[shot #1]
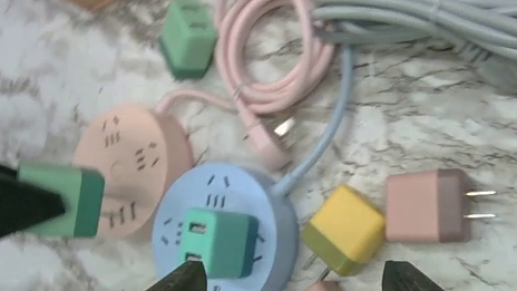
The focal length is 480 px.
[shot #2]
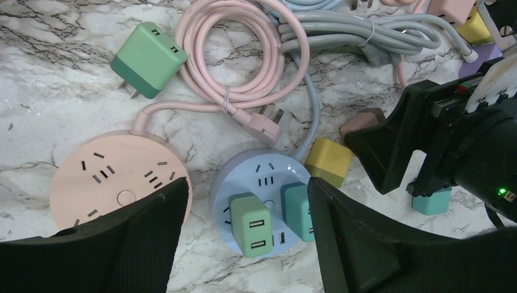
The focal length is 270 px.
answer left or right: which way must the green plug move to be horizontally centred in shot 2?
right
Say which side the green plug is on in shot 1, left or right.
left
